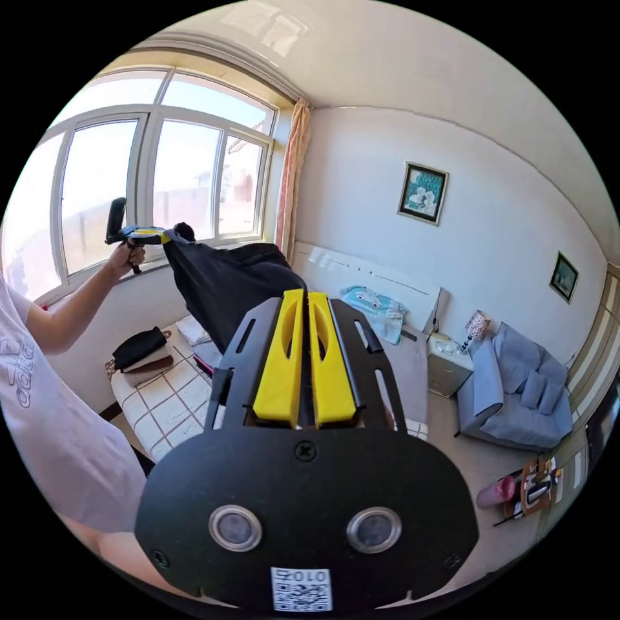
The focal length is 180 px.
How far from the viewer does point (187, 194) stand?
1217 mm

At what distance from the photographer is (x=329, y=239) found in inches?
84.47

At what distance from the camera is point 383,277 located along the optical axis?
200.4 cm

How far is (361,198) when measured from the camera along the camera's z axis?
5.850ft

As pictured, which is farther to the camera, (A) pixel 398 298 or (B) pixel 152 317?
(A) pixel 398 298

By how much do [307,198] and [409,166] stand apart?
4.279 ft

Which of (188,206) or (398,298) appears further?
(398,298)

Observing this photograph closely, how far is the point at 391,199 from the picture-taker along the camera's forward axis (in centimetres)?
165.6

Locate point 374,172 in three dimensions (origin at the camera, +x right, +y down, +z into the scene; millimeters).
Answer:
(723, -1591, 1599)

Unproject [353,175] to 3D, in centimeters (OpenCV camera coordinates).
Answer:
(50.2, -159.5, 170.4)

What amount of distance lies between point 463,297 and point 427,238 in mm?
825

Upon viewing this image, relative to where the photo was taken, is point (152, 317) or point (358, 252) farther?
point (358, 252)

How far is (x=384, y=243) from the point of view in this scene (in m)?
1.893

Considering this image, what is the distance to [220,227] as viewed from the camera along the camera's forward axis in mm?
1716

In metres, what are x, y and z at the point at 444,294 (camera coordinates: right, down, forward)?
(1.584, -0.232, 1.792)

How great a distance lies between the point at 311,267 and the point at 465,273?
1.926m

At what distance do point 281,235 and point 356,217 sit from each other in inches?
36.34

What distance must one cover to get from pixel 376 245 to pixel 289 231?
3.536 ft

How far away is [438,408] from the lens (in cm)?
164.5

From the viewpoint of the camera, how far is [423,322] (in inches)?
76.69

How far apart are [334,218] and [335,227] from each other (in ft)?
0.370
